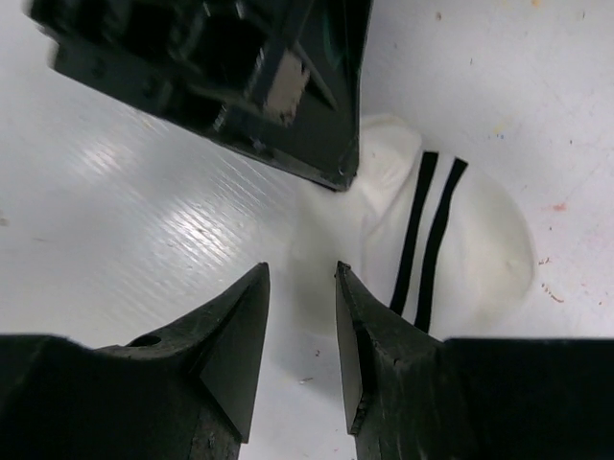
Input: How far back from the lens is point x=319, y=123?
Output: Approximately 11.6 cm.
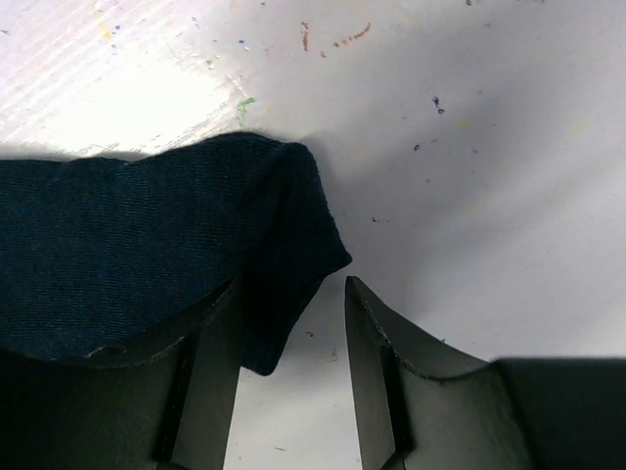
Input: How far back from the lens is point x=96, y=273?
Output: Approximately 14.9 cm.
